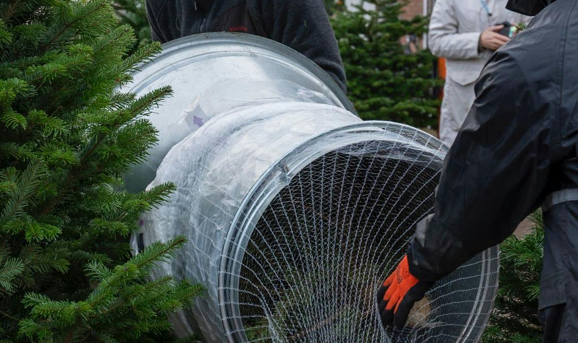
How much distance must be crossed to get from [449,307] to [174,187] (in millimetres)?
765

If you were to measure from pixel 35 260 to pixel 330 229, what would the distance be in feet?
2.36

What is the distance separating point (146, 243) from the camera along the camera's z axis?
332cm

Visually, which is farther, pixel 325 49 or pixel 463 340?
pixel 325 49

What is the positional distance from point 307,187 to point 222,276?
346 millimetres

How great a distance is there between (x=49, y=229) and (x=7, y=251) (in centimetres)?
11

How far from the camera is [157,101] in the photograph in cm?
314

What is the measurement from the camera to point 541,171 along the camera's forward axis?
2660 millimetres

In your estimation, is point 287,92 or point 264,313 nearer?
point 264,313

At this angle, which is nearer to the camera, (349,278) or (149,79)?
(349,278)

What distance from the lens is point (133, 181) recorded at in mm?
3530

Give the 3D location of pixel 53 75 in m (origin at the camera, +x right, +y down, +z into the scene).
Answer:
(-0.53, -0.21, 2.93)

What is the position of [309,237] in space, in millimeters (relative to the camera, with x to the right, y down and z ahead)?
(49, 160, 3096)

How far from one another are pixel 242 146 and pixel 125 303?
466 mm

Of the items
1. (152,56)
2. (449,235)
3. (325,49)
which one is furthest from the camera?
(325,49)

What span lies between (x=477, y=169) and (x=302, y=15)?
1.77 metres

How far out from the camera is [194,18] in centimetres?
456

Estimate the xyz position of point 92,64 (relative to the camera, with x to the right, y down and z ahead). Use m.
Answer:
(-0.46, -0.25, 3.03)

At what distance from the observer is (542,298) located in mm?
2725

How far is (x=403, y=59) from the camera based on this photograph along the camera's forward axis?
32.4 ft

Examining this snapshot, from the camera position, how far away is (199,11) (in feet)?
14.9

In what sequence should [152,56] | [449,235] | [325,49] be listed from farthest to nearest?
[325,49]
[152,56]
[449,235]

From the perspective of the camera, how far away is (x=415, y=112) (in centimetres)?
981
